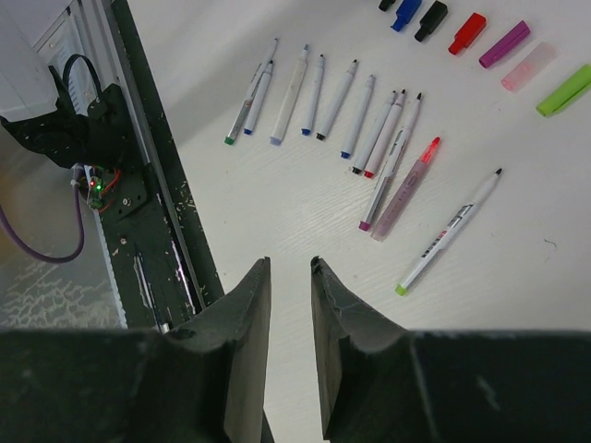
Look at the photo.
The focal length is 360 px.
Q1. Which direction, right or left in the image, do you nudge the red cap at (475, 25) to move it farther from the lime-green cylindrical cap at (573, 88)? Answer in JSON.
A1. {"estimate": "left"}

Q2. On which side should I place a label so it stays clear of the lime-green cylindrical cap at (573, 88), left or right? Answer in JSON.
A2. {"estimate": "left"}

